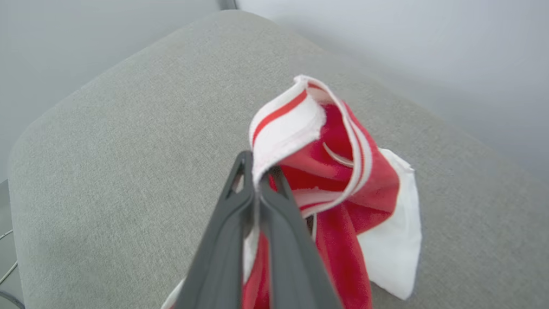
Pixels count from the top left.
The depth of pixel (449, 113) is 47 centimetres.
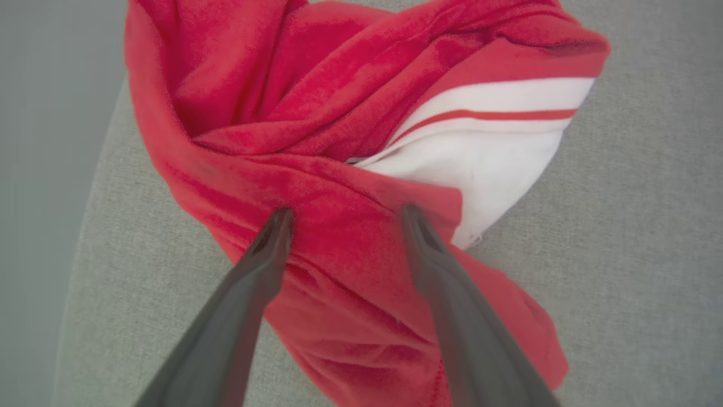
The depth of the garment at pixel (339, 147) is 12 centimetres.
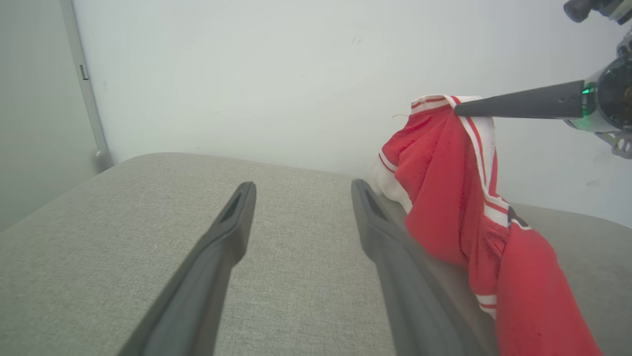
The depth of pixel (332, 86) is 58 centimetres.
